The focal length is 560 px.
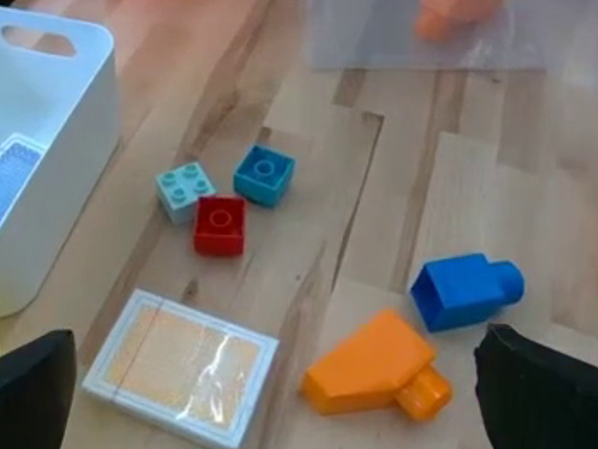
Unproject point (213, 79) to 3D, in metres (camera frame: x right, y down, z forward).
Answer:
(-0.072, -0.120, 0.462)

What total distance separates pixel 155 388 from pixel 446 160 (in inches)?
10.71

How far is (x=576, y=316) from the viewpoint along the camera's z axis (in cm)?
36.5

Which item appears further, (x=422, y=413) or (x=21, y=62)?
(x=21, y=62)

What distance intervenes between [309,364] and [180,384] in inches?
3.07

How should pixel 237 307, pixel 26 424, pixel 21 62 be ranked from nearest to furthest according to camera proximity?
pixel 26 424 → pixel 237 307 → pixel 21 62

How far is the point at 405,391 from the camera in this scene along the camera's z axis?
299 millimetres

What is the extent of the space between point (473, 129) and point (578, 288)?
14.6cm

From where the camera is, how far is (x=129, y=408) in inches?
10.96

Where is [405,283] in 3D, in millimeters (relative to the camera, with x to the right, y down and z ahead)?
(66, 38, 365)

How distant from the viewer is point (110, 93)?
0.36 m

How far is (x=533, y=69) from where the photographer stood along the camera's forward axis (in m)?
0.51

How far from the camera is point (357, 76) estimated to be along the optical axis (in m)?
0.48

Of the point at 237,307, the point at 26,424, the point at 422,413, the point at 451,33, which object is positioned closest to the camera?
the point at 26,424

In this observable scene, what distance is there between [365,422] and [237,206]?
0.15 metres

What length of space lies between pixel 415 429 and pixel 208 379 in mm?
117

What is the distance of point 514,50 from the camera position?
1.592 ft

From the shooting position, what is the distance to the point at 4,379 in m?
0.08

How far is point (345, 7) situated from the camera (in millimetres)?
447

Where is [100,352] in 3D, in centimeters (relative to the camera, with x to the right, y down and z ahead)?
(-11.7, 7.5, 31.2)

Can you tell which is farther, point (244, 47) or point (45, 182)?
point (244, 47)

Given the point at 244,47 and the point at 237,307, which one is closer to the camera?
the point at 237,307

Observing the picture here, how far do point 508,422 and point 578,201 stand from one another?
365mm
